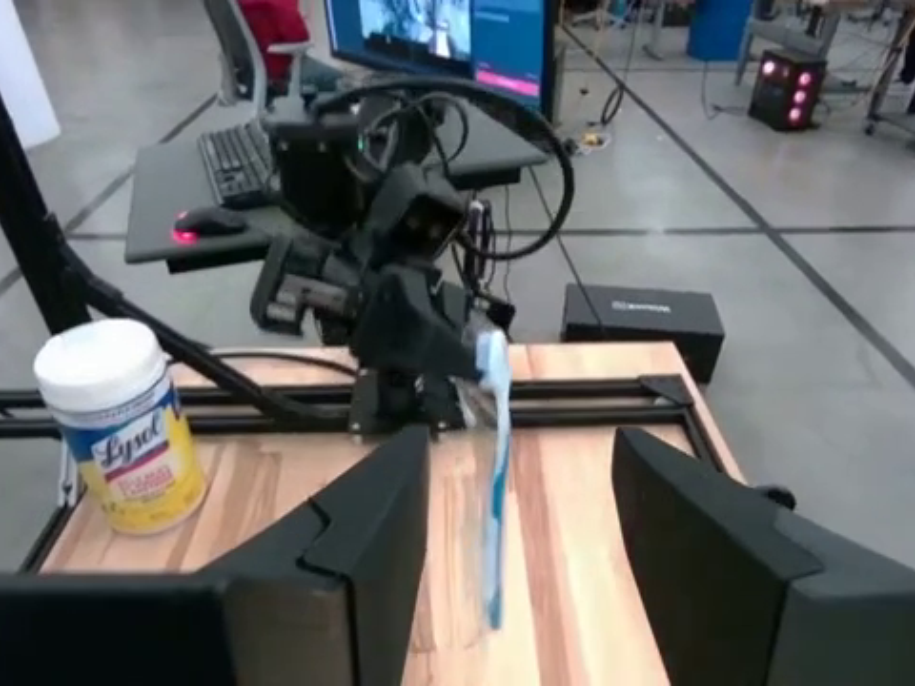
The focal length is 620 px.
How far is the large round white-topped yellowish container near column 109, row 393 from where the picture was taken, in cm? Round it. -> about 55 cm
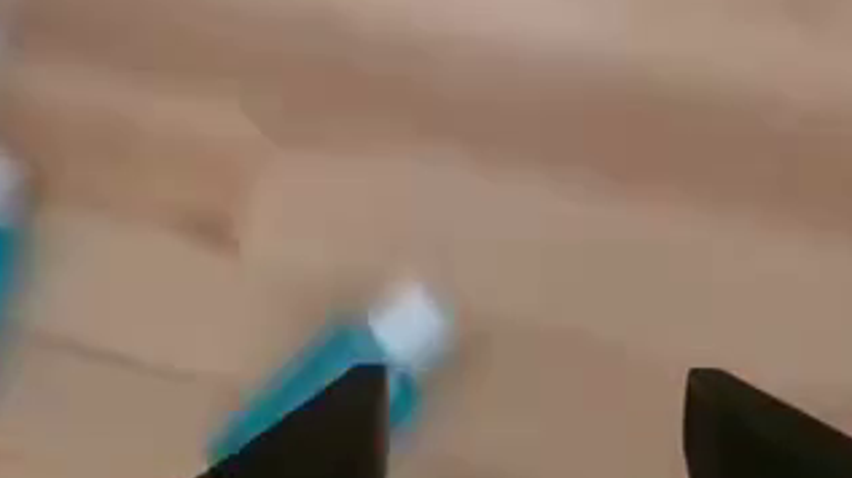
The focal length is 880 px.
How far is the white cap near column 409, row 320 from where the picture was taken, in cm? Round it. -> about 27 cm
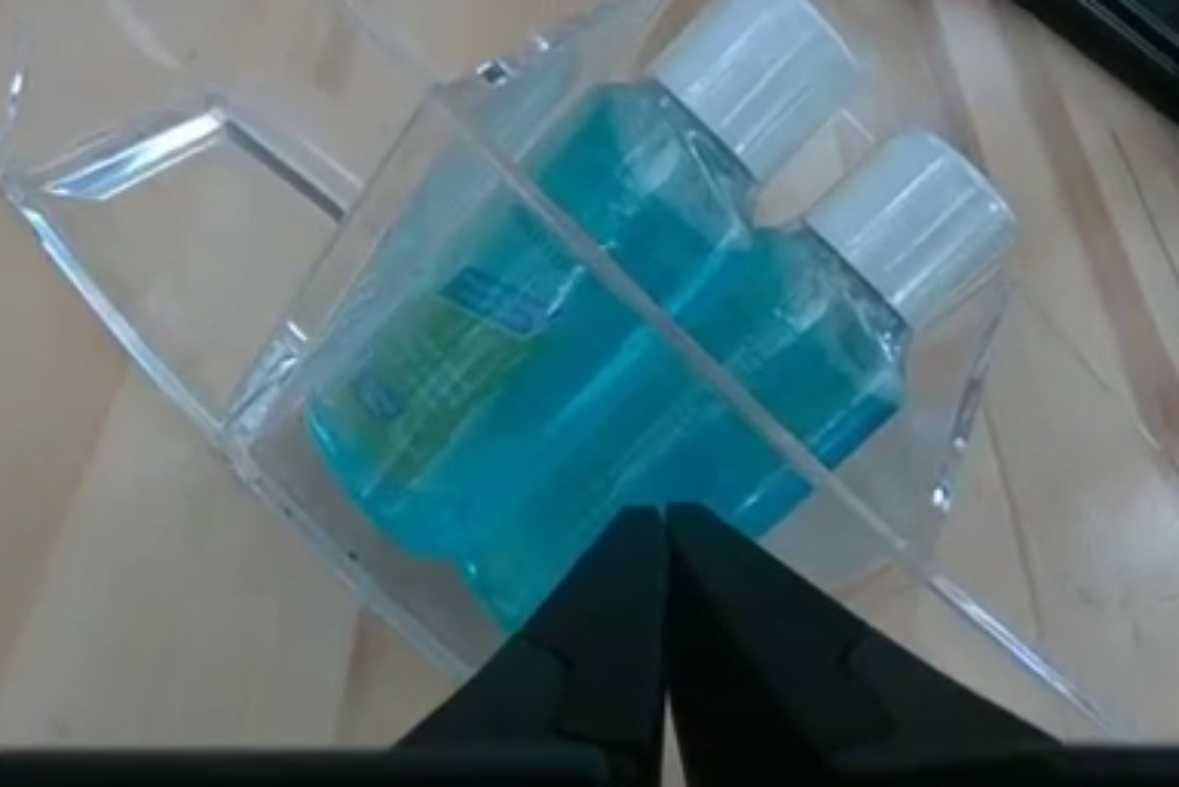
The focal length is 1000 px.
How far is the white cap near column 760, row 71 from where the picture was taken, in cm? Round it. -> about 13 cm
